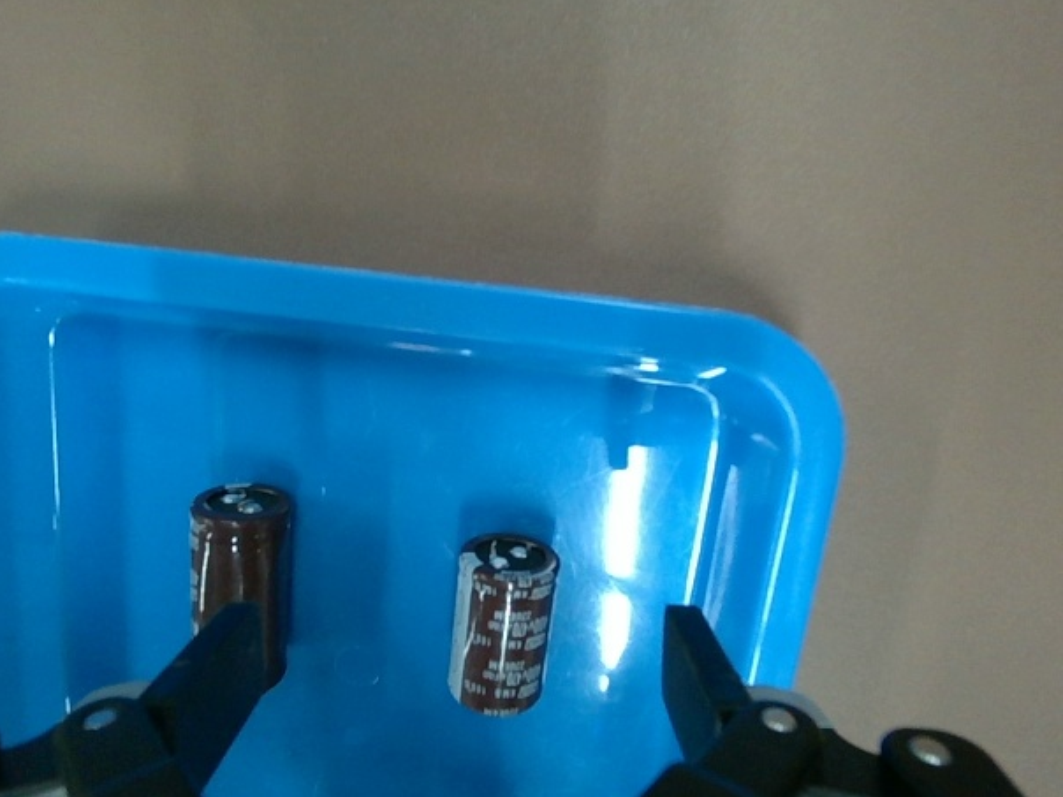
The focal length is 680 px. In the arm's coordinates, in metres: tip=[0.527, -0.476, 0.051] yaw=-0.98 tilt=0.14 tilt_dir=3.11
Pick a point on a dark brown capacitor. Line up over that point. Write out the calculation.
Dark brown capacitor: pixel (504, 623)
Where the gripper would land: (477, 582)
Error right in the picture ≈ 0.007 m
Error up in the picture ≈ -0.011 m
Picture right, in the arm's axes = (cos(yaw), sin(yaw)) = (cos(-0.98), sin(-0.98)) = (0.557, -0.830)
Picture up, in the arm's axes = (-sin(yaw), cos(yaw)) = (0.830, 0.557)
Move = error right · picture right + error up · picture up = 0.007 · (0.557, -0.830) + (-0.011) · (0.830, 0.557) = (-0.005, -0.012) m
Goal = tip + move = (0.527, -0.476) + (-0.005, -0.012) = (0.522, -0.488) m
Distance to move = √((-0.005)² + (-0.012)²) = 0.013 m
Lined up before moving (within 0.02 m)? 0.013 < 0.02, so yes
